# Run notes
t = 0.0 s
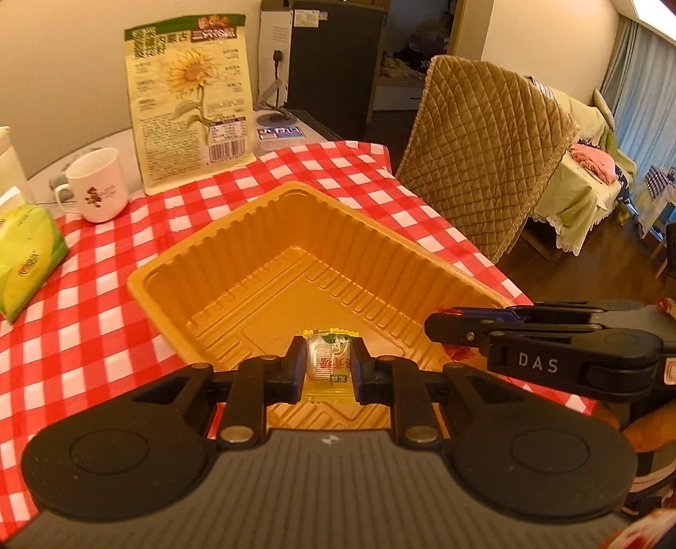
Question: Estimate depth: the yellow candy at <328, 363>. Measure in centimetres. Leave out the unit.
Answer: 13.2

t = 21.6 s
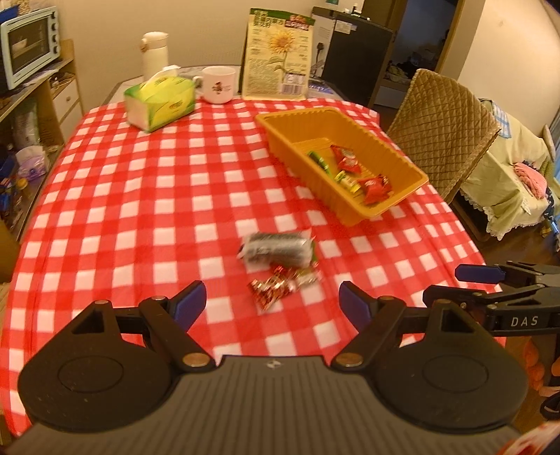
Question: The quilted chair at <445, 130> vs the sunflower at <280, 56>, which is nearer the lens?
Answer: sunflower

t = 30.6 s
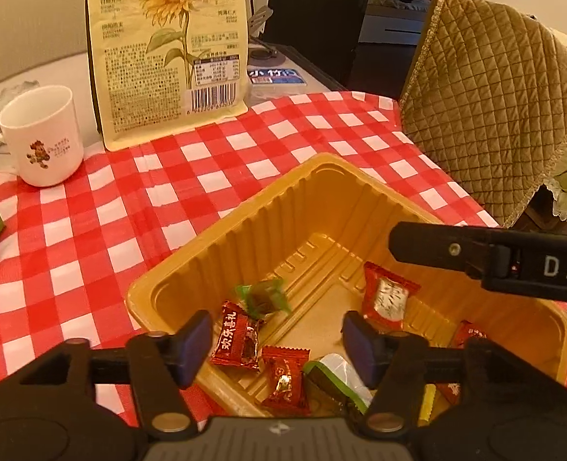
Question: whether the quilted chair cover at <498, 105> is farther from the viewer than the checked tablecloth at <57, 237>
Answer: yep

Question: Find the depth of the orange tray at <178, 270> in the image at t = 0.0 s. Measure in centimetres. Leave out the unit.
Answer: 25.4

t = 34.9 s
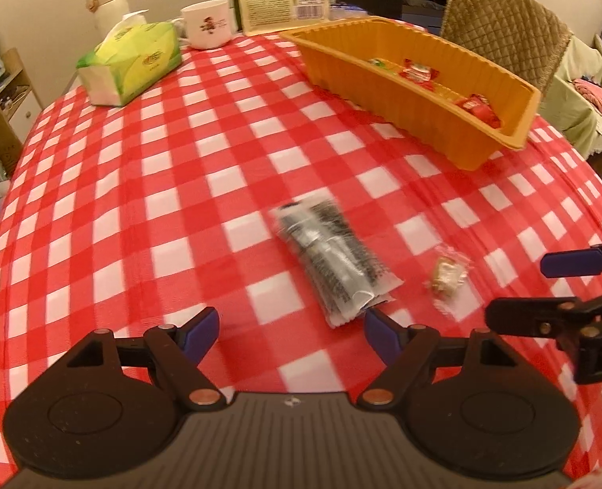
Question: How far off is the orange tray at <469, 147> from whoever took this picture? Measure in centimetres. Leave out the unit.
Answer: 21.8

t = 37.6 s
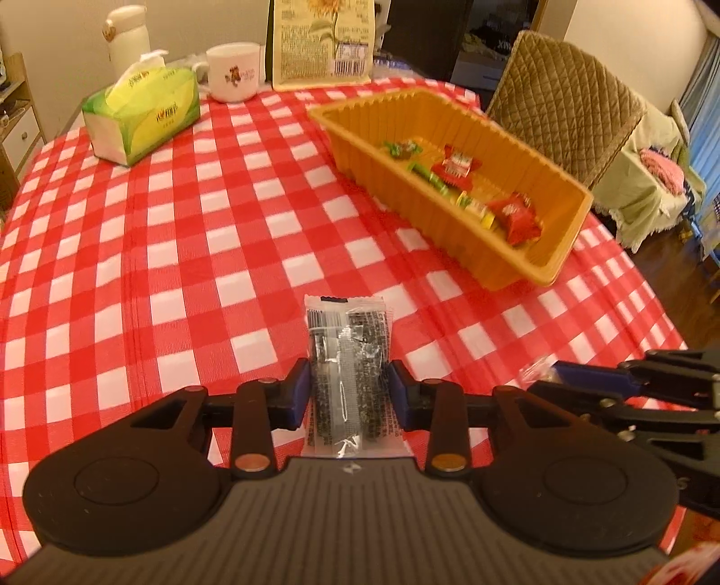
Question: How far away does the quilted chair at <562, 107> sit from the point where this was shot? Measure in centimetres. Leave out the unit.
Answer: 69.3

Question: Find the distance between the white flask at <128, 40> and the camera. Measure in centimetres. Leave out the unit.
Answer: 30.4

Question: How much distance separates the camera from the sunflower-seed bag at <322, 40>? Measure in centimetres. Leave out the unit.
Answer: 46.0

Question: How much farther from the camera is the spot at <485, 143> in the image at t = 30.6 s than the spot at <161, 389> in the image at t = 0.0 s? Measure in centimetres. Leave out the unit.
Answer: 64.5

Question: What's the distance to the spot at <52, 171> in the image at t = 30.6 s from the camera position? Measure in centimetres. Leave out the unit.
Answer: 31.2

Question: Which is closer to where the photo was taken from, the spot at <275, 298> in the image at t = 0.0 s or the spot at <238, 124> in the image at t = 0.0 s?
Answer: spot at <275, 298> in the image at t = 0.0 s

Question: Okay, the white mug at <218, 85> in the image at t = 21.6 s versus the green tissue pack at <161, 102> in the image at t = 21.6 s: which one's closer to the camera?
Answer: green tissue pack

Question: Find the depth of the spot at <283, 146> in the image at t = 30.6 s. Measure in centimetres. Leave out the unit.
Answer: 42.1

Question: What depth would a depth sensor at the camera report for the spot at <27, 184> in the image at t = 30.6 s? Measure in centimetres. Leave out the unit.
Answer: 32.1

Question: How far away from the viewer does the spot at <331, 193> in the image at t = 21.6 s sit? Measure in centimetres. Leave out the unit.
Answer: 37.6

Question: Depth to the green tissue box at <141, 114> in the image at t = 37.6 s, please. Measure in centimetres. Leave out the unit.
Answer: 29.8

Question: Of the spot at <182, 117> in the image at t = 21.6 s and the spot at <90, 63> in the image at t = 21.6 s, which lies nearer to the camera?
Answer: spot at <182, 117> in the image at t = 21.6 s

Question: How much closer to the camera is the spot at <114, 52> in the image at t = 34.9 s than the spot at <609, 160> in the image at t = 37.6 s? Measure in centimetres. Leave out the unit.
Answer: 37.6

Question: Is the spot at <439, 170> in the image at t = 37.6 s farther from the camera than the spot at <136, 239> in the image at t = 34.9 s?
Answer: yep

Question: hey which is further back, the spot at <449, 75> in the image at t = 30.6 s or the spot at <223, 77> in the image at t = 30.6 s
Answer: spot at <449, 75> in the image at t = 30.6 s

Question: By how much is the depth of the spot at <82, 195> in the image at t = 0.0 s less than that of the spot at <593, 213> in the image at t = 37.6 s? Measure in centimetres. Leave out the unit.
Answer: 132.3

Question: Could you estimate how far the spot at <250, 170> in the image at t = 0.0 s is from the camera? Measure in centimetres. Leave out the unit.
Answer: 47.2

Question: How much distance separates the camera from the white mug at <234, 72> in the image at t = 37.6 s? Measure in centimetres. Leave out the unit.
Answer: 39.4

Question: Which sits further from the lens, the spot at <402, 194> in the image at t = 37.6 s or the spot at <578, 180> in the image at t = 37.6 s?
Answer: spot at <578, 180> in the image at t = 37.6 s

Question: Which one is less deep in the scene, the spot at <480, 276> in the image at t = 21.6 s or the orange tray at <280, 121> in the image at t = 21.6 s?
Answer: spot at <480, 276> in the image at t = 21.6 s

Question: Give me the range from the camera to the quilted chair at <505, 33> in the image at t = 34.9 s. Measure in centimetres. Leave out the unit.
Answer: 54.6

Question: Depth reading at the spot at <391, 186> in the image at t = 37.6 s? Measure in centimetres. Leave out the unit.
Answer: 29.5

